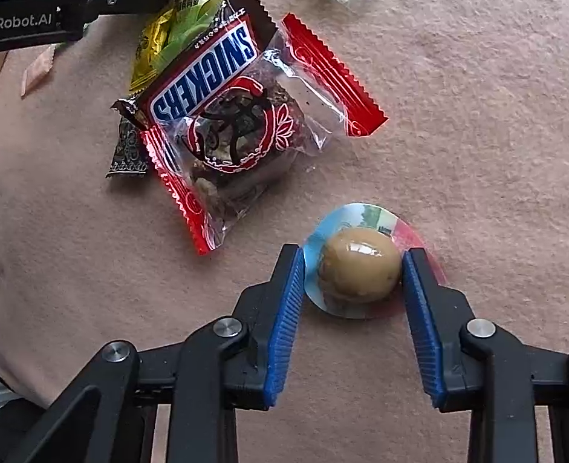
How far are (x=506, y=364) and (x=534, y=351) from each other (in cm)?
1.4

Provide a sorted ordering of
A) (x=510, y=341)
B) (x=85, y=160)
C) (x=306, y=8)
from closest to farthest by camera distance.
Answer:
1. (x=510, y=341)
2. (x=306, y=8)
3. (x=85, y=160)

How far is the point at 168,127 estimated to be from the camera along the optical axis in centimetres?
13.9

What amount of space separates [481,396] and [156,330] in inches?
5.46

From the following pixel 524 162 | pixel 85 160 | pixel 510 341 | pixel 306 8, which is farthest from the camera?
pixel 85 160

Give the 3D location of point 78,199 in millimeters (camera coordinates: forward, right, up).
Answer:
(183, -114, 12)

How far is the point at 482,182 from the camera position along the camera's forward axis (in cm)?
11.7

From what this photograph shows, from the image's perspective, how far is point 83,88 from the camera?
0.191 metres

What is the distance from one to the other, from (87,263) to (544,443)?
22.3 centimetres

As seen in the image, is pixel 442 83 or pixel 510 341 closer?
pixel 510 341

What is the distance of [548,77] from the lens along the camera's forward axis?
0.107 meters

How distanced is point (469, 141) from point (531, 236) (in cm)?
4.1

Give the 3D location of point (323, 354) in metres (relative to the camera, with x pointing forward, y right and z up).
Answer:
(0.134, 0.013, -0.046)

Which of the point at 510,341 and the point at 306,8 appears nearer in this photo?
the point at 510,341

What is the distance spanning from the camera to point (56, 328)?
0.188 meters

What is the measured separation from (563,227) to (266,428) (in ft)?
0.454

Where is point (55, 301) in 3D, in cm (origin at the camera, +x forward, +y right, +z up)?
(18.8, -13.6, -4.7)

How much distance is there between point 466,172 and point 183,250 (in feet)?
0.384

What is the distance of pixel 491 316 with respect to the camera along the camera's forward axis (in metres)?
0.113

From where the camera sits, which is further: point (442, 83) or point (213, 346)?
point (442, 83)

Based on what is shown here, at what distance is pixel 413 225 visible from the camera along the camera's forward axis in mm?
125

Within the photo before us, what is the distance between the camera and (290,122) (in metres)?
0.119

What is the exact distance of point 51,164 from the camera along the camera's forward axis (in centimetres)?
19.6
